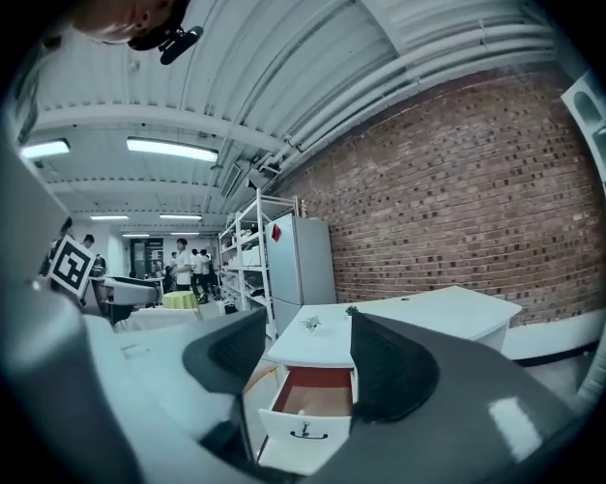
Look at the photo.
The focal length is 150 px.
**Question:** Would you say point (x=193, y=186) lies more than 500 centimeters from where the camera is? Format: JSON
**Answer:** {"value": false}

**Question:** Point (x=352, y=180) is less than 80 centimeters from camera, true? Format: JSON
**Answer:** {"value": false}

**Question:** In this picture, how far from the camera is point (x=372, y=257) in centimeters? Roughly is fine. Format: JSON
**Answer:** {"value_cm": 131}

